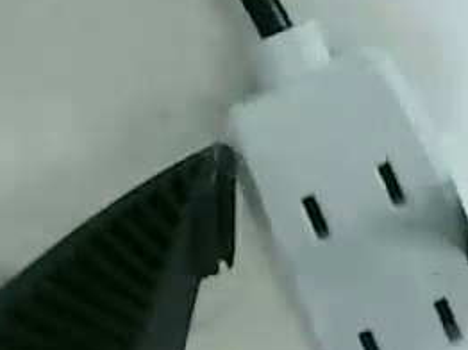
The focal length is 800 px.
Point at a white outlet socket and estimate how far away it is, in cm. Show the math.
Location: (365, 256)
Edge pixels: (270, 239), (453, 168)
Size in pixels = sqrt((453 - 270)**2 + (239 - 168)**2) = 196 px
Real size ~ 3.1 cm
Depth = focal length * real size / size in pixels = 800 * 3.1 / 196 = 12.7 cm
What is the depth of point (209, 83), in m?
0.130
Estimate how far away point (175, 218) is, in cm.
11.2
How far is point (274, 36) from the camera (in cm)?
12.7
